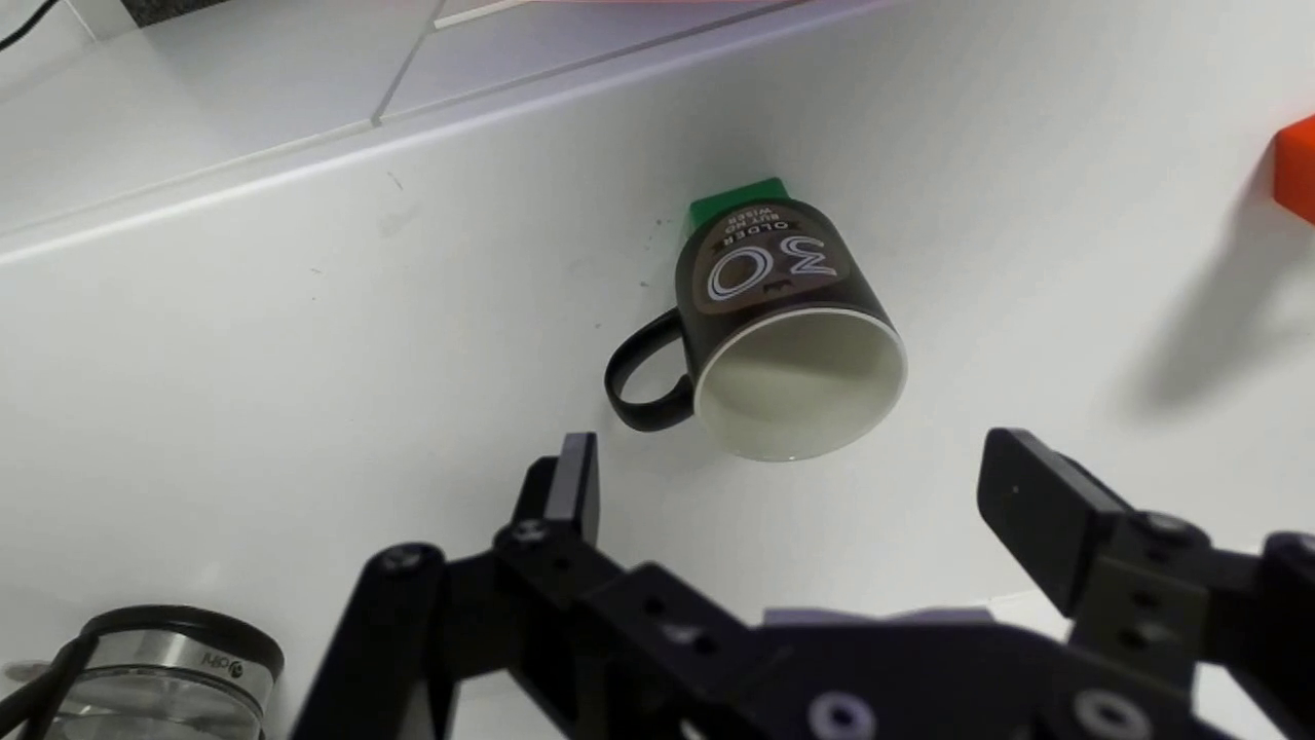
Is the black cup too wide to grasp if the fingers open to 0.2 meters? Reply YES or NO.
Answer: NO
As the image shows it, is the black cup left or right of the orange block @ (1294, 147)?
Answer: Left
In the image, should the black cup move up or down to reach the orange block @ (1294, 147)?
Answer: Up
